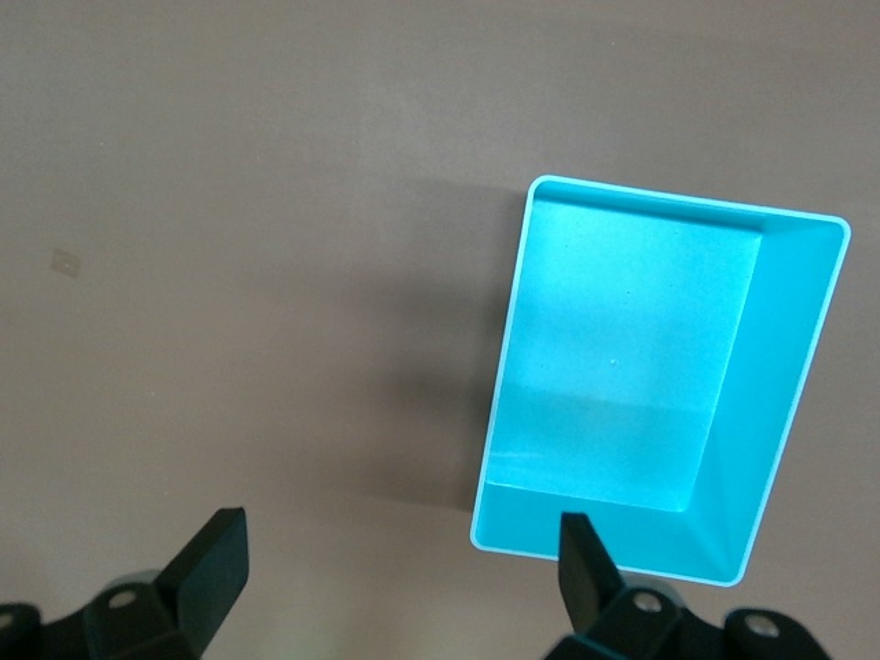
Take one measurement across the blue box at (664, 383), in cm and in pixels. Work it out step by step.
Actual span: about 25.4 cm
Opposite edges: (500, 356), (794, 406)
Span in pixels = sqrt((794 - 500)^2 + (406 - 356)^2) = 298 px
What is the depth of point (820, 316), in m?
0.414
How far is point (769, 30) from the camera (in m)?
0.454
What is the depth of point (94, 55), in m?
0.484
